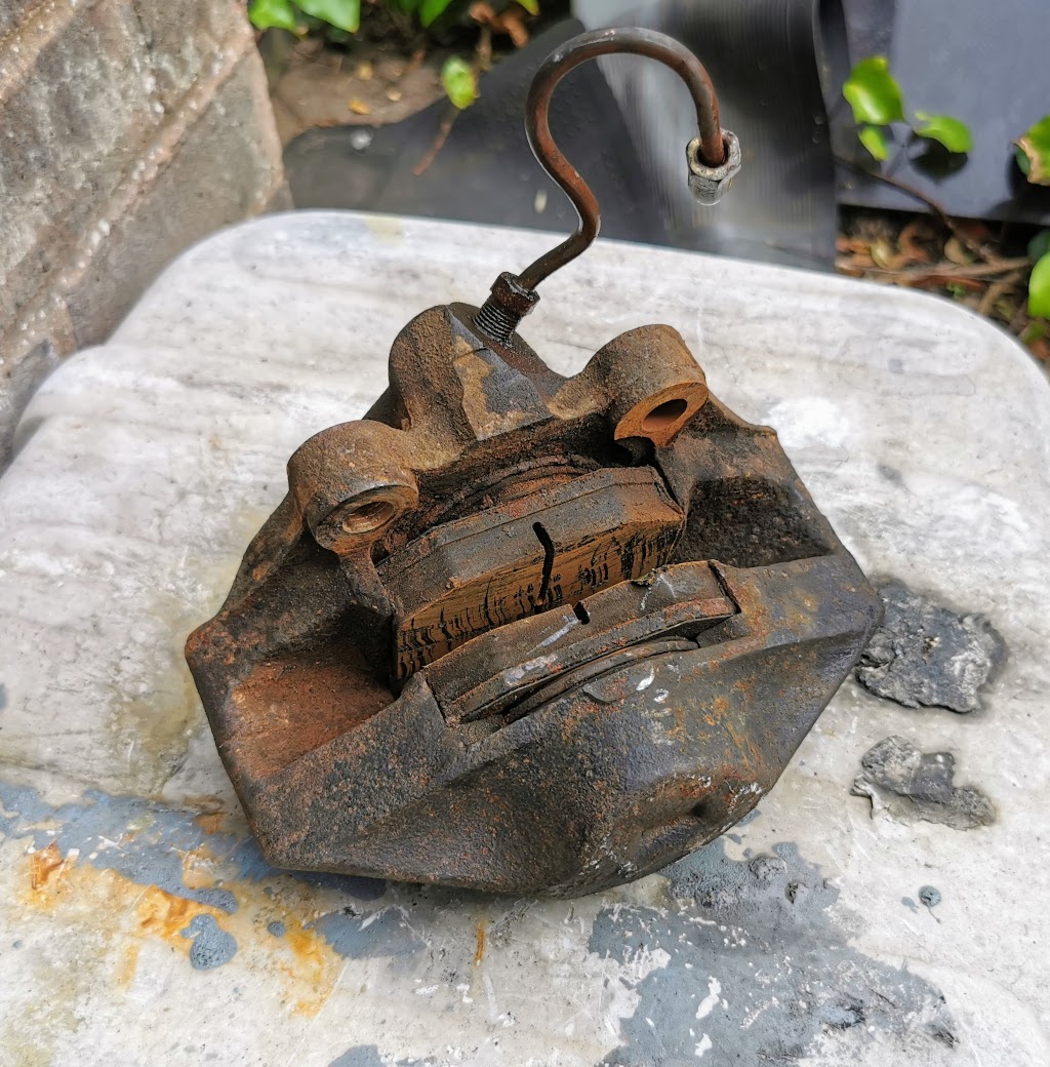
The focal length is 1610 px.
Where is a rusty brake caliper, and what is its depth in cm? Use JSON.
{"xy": [532, 598], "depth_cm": 37.7}
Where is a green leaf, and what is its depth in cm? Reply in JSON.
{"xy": [873, 92], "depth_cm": 68.7}
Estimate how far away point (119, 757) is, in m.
0.414
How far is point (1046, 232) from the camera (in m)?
0.712
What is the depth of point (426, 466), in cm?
36.9
